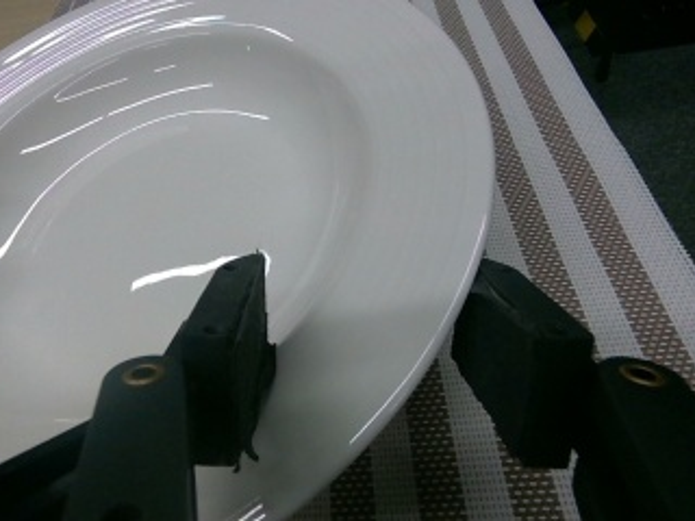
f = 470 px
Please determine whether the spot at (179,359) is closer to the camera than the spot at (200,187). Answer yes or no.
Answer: yes
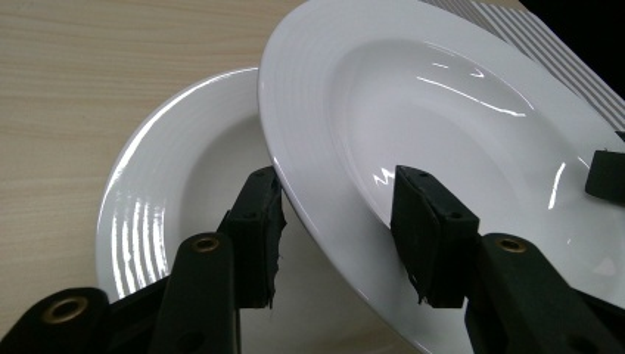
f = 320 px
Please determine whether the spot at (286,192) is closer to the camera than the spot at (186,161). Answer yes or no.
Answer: yes
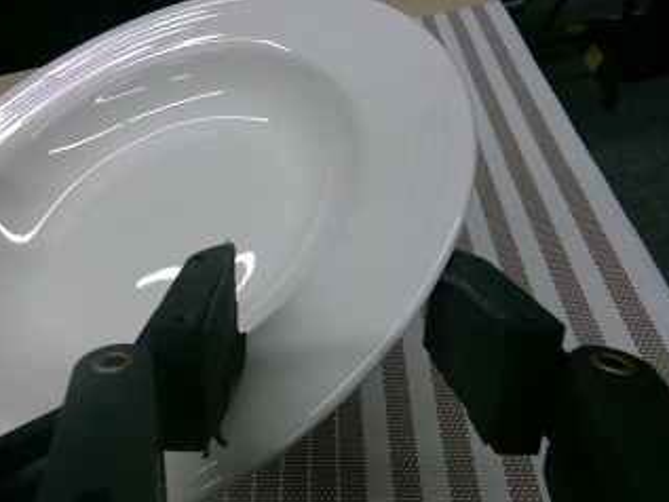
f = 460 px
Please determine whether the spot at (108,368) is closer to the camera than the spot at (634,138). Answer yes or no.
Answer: yes
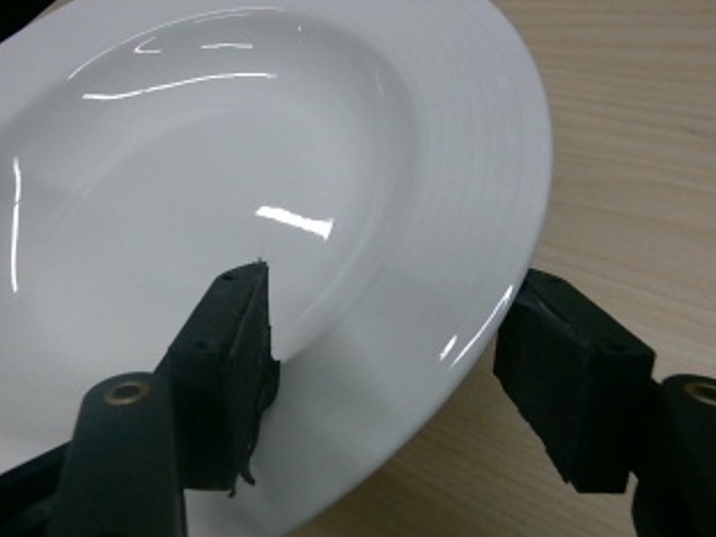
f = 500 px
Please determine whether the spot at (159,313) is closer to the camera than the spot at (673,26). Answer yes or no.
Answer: yes
